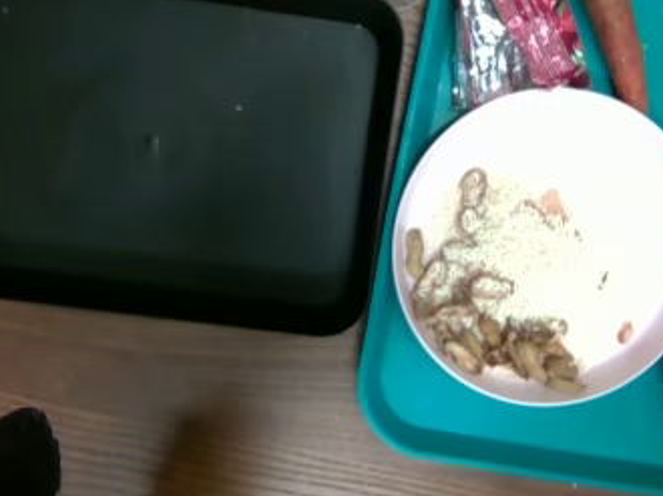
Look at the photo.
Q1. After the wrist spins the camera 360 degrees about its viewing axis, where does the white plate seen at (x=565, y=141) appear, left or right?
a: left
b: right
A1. b: right

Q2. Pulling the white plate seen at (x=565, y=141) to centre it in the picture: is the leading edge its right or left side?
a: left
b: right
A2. a: left

